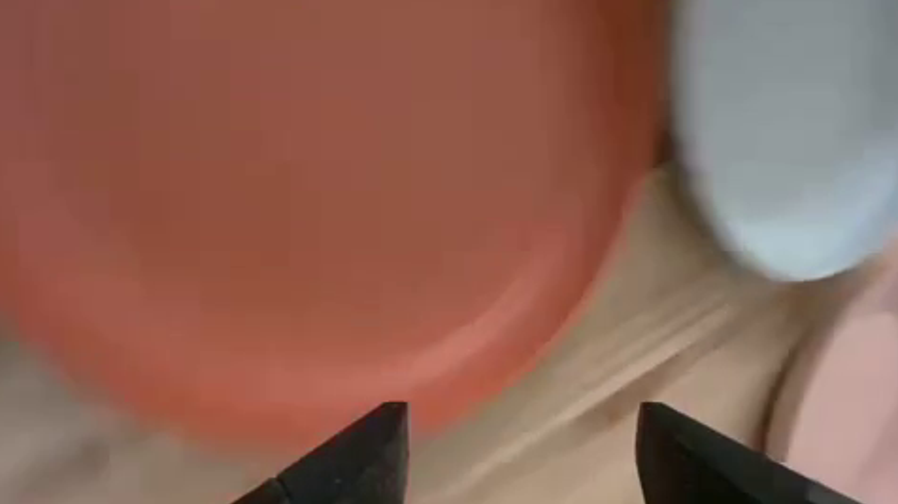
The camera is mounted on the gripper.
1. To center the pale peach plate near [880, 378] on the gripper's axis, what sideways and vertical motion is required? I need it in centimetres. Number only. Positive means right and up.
[26.0, -11.8]
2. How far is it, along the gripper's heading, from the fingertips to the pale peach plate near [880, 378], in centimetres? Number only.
27.4
